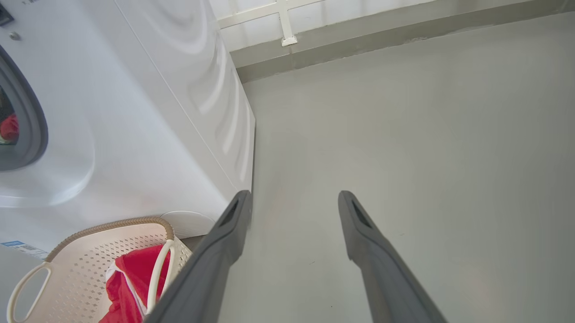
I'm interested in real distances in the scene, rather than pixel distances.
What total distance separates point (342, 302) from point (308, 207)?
18.4 centimetres

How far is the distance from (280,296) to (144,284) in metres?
0.230

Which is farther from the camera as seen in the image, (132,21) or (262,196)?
(262,196)

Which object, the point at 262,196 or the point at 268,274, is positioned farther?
the point at 262,196

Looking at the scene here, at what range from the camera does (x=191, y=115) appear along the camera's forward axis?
31.7 centimetres

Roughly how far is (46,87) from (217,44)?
0.330 meters

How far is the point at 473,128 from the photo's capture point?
1.666 feet

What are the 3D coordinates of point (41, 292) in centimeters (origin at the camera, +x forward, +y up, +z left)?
(36.2, -22.9, 42.5)

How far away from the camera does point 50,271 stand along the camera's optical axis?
38.6 centimetres

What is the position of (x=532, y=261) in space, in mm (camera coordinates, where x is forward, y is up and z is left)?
(318, -154, -377)

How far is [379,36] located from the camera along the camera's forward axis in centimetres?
84.0

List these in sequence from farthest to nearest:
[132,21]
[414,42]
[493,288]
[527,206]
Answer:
[414,42] > [527,206] > [493,288] > [132,21]

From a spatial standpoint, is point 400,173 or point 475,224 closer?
point 475,224

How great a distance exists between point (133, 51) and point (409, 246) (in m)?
0.479

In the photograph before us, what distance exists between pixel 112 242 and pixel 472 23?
128.6cm

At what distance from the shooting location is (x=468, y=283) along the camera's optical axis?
325 millimetres

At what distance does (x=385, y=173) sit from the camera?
1.605ft

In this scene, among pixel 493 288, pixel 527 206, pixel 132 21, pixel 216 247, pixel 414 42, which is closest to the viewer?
pixel 216 247

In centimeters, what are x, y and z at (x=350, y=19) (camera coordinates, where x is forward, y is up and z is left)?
(96.9, 62.8, -28.5)

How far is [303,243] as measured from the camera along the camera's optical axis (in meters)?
0.429

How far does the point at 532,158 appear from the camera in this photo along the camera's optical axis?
0.425m

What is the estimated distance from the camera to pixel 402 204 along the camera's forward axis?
0.433m

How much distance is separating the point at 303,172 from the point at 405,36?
721mm
